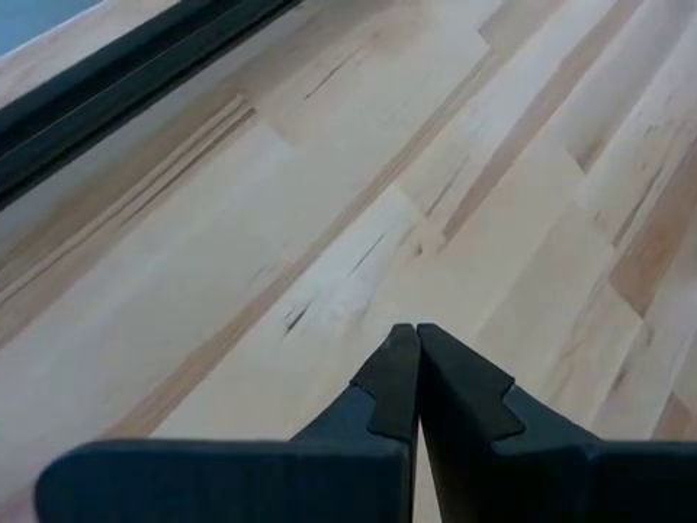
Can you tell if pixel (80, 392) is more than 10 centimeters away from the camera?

yes

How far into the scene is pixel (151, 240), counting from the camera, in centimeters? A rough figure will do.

19 centimeters

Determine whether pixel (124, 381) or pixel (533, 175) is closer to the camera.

pixel (124, 381)

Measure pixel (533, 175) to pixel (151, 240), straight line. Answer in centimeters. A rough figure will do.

21 centimeters

